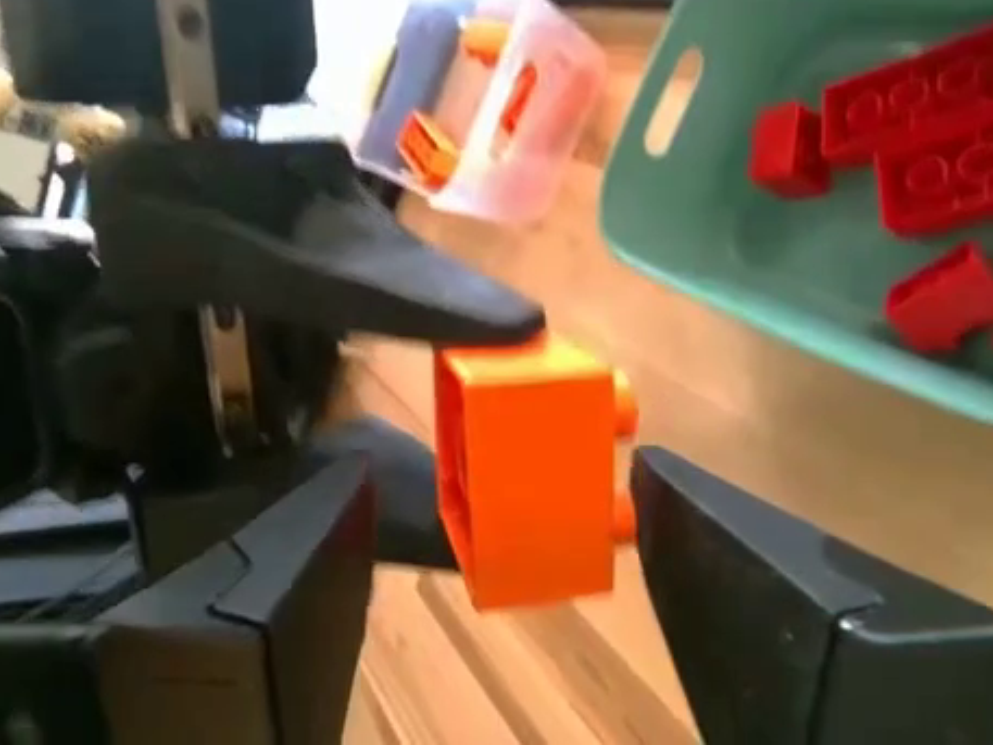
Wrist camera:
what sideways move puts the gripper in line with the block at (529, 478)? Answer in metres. 0.002 to the right
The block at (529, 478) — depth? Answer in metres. 0.105
